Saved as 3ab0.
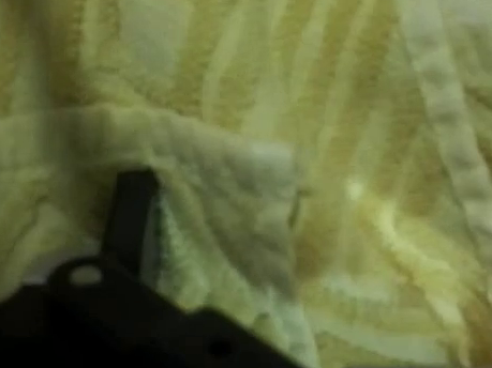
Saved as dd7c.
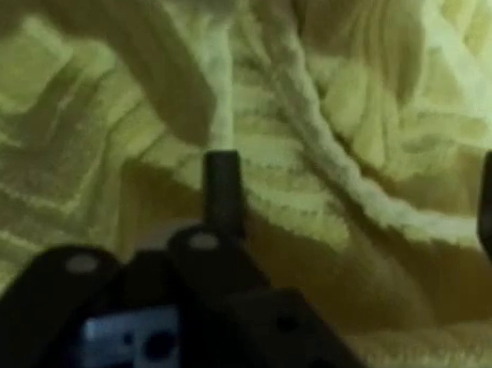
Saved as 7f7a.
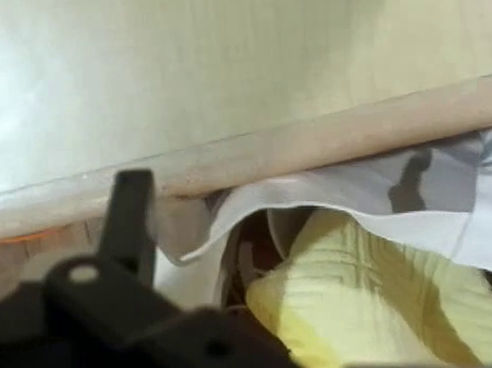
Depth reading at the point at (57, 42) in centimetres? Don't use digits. Thirty-nine centimetres.
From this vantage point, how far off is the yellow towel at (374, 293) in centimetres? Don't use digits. Forty centimetres.
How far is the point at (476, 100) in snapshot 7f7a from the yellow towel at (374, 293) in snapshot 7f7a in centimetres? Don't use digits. Eleven centimetres.
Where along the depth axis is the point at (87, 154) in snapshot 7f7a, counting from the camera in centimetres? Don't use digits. Forty centimetres.
